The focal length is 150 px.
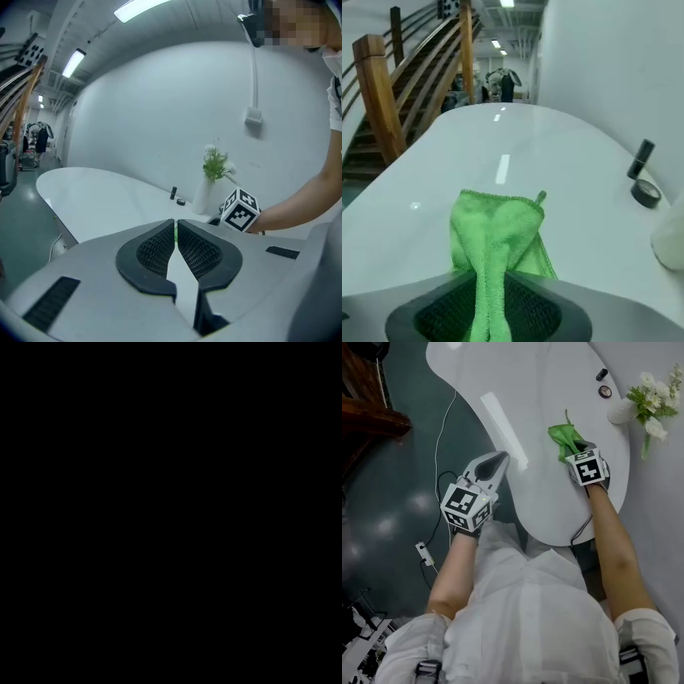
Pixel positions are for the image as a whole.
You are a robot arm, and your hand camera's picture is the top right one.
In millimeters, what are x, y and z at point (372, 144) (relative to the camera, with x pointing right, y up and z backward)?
(-1830, 443, -1485)

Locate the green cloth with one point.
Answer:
(498, 231)

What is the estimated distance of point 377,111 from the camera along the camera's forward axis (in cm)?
77.0

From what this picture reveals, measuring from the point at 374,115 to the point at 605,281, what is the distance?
4.430ft

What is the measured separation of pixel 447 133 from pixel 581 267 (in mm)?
410

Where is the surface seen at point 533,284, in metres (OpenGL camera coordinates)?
(0.014, -0.067, -0.074)

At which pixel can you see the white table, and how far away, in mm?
(474,161), 257 mm

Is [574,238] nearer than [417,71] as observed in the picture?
Yes

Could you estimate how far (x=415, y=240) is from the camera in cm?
12.5

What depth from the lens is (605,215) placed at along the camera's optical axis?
0.169 m

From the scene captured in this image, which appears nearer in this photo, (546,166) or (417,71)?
(546,166)

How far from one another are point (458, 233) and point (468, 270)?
0.101 ft

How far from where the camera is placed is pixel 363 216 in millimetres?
139

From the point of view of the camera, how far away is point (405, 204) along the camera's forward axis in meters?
0.165

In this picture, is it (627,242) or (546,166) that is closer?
(627,242)

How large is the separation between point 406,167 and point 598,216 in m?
0.318

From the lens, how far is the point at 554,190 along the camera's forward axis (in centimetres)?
20.3

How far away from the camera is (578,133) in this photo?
42.3 centimetres

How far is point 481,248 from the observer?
0.324 ft
